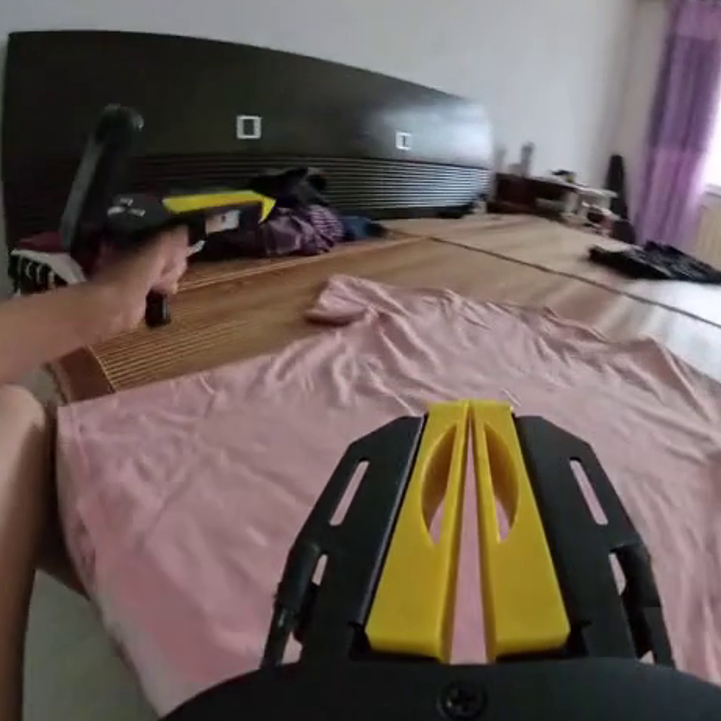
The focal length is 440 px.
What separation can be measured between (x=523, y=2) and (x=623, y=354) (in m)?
2.789

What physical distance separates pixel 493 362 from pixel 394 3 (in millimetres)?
1940

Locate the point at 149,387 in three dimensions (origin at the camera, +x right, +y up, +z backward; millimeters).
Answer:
(-314, -39, -626)

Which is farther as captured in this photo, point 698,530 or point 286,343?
point 286,343

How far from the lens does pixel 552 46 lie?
8.322 feet

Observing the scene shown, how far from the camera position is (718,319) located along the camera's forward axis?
3.174 feet

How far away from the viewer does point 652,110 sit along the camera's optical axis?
130.03 inches

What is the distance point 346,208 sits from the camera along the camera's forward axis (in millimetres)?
1873

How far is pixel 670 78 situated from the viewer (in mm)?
3045

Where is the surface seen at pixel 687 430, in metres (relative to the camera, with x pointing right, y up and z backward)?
(0.486, -0.112, -0.535)

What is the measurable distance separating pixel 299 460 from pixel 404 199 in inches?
72.00

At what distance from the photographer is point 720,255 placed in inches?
128.45

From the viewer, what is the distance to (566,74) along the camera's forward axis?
9.106 ft

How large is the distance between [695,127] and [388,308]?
4.320 metres

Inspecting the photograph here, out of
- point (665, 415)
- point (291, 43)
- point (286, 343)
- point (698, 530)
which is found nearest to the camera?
point (698, 530)

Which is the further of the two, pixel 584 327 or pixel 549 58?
pixel 549 58

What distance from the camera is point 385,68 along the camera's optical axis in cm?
181.3

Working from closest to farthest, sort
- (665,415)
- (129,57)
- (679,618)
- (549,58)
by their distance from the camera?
(679,618) < (665,415) < (129,57) < (549,58)

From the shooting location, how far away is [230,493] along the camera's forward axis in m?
0.462

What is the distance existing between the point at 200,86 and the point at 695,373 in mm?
1705

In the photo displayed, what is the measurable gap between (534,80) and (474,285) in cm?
244.9

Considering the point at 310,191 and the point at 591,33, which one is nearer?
the point at 310,191

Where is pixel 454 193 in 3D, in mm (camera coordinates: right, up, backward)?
(497, 936, -2310)
